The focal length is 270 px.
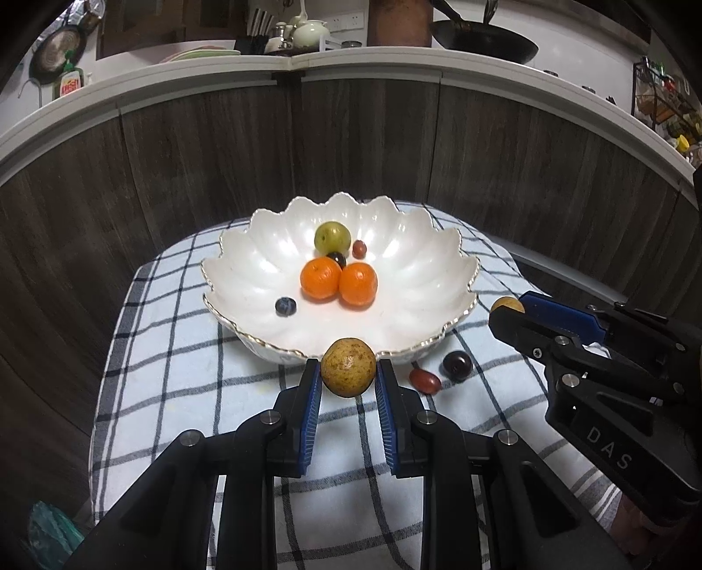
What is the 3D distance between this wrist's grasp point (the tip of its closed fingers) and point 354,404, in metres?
0.10

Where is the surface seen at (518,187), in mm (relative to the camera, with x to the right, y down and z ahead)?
(351, -226, 435)

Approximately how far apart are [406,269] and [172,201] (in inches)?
17.83

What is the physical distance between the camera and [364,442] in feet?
0.61

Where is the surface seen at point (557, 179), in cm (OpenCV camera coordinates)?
(41.8, -23.5, 37.3)

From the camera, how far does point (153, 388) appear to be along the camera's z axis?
0.20 metres

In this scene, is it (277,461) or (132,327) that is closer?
(277,461)

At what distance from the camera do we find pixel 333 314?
282 mm

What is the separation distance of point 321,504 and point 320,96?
73.6cm

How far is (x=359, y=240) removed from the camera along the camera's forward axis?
1.177 feet

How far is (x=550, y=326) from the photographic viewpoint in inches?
3.84

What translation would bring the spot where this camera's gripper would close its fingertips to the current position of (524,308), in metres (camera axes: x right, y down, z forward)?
(0.107, -0.028, 0.005)

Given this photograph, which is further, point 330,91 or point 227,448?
point 330,91

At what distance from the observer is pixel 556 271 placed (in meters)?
0.48

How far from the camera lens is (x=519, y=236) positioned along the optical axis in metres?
0.49

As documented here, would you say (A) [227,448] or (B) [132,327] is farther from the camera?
(B) [132,327]

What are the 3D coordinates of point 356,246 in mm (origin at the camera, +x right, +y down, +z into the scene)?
(13, -69, 354)

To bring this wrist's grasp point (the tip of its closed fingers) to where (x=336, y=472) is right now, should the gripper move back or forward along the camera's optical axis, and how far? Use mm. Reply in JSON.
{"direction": "forward", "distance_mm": 36}

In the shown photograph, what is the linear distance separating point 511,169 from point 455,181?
128 millimetres

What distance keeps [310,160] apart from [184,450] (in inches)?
28.68

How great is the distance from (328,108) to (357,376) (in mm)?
651

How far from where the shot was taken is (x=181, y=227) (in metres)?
0.47

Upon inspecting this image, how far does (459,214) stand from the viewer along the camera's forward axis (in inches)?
21.54

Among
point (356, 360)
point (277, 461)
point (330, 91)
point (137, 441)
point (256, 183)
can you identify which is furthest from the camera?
point (256, 183)

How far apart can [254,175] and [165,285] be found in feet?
1.29

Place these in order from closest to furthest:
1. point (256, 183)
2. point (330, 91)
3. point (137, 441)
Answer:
point (137, 441)
point (330, 91)
point (256, 183)

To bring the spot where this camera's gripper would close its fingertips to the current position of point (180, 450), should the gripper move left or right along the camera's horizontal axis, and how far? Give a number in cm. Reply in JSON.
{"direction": "left", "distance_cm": 4.8}
